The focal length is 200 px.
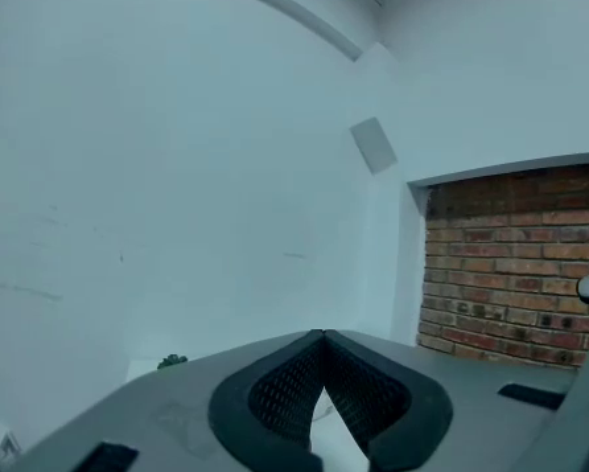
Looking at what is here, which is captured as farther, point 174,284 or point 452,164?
point 452,164

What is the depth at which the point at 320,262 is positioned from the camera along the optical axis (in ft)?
2.238

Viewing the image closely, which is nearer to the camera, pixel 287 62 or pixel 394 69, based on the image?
pixel 287 62

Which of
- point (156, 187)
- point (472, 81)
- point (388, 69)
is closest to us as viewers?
point (156, 187)

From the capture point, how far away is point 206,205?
1.637 feet

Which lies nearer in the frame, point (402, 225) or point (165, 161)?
point (165, 161)

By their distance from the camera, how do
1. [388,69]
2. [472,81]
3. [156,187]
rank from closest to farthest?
[156,187]
[472,81]
[388,69]

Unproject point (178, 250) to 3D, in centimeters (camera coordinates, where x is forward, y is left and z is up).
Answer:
(46.3, 28.4, -3.6)

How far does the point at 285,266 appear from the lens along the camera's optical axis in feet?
2.015

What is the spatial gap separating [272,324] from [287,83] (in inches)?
32.22

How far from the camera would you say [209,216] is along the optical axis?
0.503 meters

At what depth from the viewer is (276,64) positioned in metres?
0.597

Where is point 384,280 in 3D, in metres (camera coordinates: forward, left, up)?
(0.712, -0.347, -0.176)

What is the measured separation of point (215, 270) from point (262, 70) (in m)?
0.659

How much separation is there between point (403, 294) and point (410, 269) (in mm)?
108

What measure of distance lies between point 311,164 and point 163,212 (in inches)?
18.76

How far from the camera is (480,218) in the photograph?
0.580 metres

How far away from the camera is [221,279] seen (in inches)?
20.27

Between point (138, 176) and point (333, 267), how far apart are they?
2.138ft

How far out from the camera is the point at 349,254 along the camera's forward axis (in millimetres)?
757

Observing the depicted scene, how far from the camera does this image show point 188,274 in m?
0.473

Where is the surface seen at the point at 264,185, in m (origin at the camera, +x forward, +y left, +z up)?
(0.583, 0.089, 0.148)

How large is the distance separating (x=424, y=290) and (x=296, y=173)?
28.19 inches
